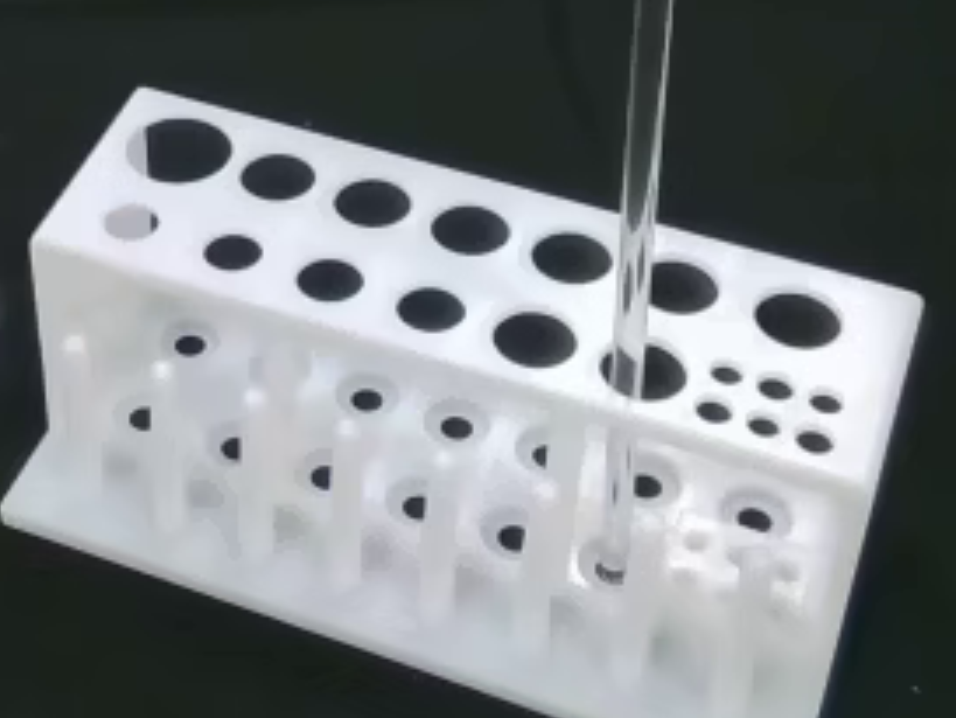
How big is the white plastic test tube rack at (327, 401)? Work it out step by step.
Real span ≈ 22.4 cm
Edges: (42, 330), (858, 547)
Span in pixels = √((858 − 42)² + (547 − 330)²) = 844 px
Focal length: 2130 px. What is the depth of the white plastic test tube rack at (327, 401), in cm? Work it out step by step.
Distance from the camera = focal length × real span ÷ span in pixels = 2130 × 22.4 ÷ 844 = 56.5 cm
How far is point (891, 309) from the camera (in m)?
0.552
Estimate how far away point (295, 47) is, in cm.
78.2
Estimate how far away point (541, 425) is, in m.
0.548
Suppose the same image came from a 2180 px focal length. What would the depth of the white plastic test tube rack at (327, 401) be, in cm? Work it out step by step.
Distance from the camera = focal length × real span ÷ span in pixels = 2180 × 22.4 ÷ 844 = 57.9 cm
